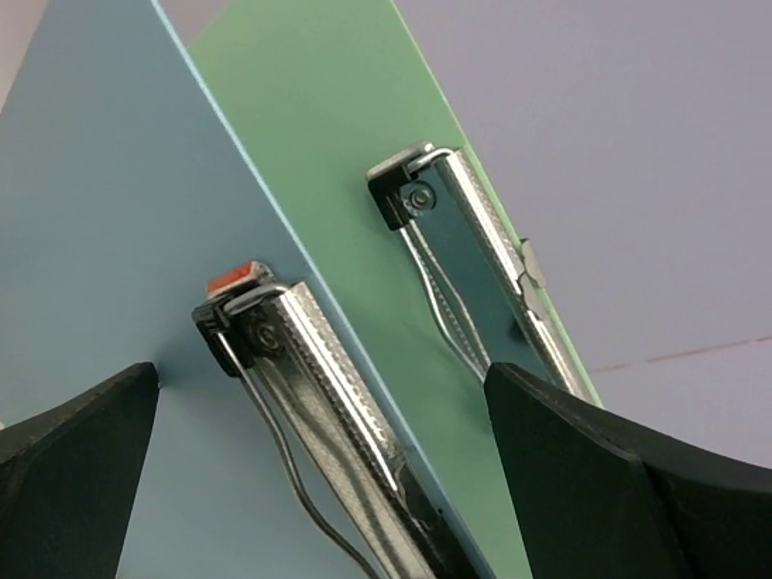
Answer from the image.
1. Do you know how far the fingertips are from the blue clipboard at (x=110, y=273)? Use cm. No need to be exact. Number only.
6
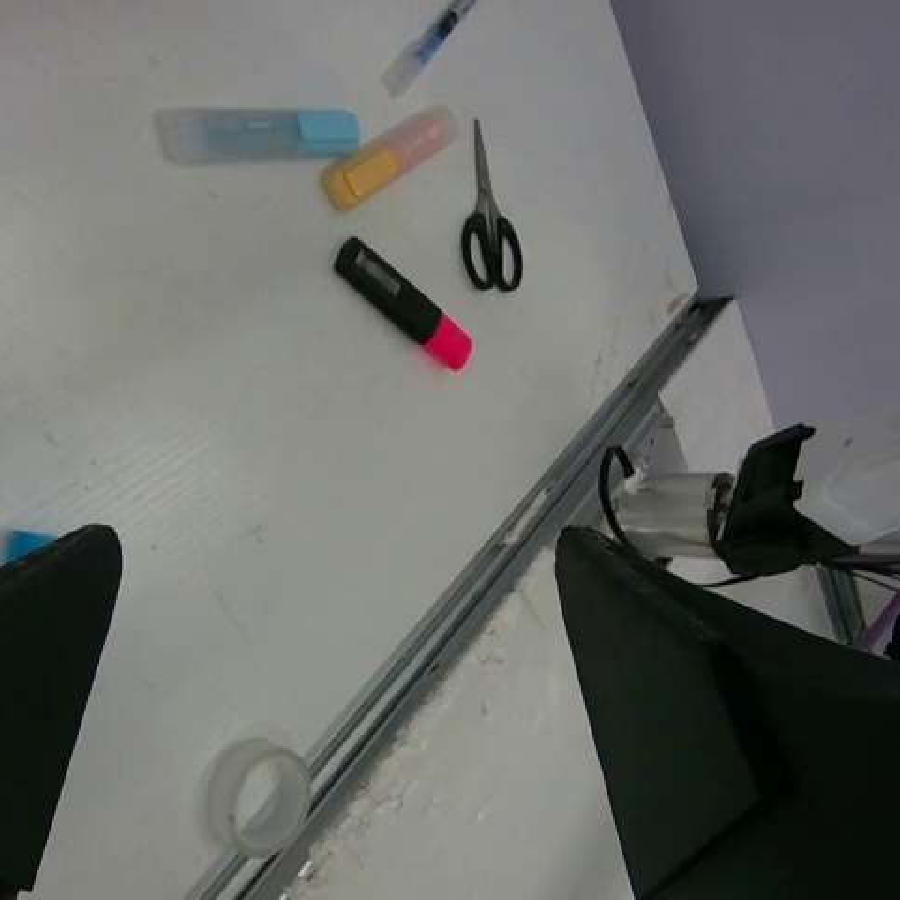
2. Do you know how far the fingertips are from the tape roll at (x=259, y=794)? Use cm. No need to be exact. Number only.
26
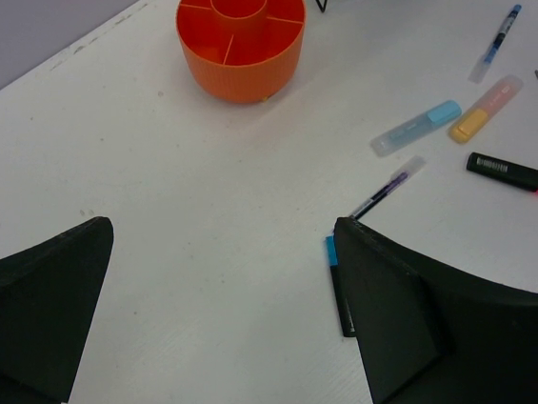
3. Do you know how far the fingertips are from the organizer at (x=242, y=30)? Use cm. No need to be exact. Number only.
31
